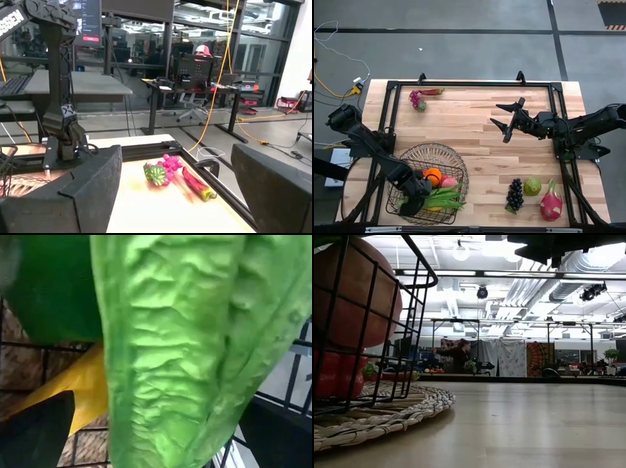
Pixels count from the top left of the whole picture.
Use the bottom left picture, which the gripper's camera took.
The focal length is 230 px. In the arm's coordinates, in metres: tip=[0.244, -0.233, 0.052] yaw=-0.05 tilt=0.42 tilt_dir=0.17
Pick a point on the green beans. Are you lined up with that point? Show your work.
Green beans: pixel (194, 355)
Where the gripper would land: (160, 402)
Gap right in the image ≈ -0.012 m (measured in the arm's xy plane; from this camera angle, the point appears right of the landing spot)
Gap up in the image ≈ 0.033 m
Image right, in the arm's axes = (cos(yaw), sin(yaw)) = (cos(-0.05), sin(-0.05)) = (0.999, -0.050)
Image up, in the arm's axes = (-sin(yaw), cos(yaw)) = (0.050, 0.999)
Move = gap right * image right + gap up * image up = -0.012 * (0.999, -0.050) + 0.033 * (0.050, 0.999) = (-0.010, 0.034) m
Target = tip + move = (0.244, -0.233) + (-0.010, 0.034) = (0.234, -0.199) m
Distance to move = sqrt((-0.010)^2 + 0.034^2) = 0.035 m
Lined up (within 0.02 m)? 0.035 >= 0.02, so no
